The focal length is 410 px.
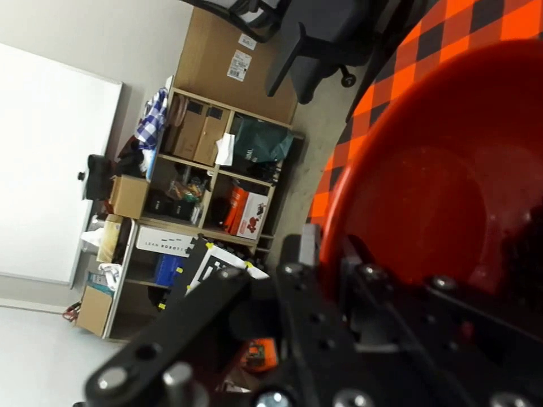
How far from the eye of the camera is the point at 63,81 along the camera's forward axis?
2.608 metres

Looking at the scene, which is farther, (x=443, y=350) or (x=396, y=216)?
(x=396, y=216)

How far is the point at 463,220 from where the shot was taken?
0.709 ft

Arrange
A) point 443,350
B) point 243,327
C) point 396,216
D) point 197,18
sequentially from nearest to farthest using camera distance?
point 443,350 → point 243,327 → point 396,216 → point 197,18

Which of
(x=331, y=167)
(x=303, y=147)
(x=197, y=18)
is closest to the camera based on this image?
(x=331, y=167)

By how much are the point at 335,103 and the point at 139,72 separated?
1354mm

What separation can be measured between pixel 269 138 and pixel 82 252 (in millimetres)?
1606

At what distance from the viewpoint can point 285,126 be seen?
100.54 inches

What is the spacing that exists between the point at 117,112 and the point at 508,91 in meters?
2.907

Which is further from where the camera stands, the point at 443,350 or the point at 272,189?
the point at 272,189

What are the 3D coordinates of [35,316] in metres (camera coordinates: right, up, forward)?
(-1.633, -0.786, 2.754)

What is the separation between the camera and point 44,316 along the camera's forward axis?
2.791 metres

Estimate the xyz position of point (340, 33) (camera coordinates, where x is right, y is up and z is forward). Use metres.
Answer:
(0.215, 0.535, 1.325)

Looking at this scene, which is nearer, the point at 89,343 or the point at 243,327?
the point at 243,327

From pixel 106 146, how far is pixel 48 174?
42.6 centimetres

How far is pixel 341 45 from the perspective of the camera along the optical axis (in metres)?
1.384

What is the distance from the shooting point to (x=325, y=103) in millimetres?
2432

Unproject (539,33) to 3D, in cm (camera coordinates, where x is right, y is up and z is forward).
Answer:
(26.2, 16.7, 43.0)

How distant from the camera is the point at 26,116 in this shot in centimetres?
258.9

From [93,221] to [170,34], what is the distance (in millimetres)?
1389

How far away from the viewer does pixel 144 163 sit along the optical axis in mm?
2478

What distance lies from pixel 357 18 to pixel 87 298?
2324 mm

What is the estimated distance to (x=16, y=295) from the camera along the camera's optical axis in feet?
9.410
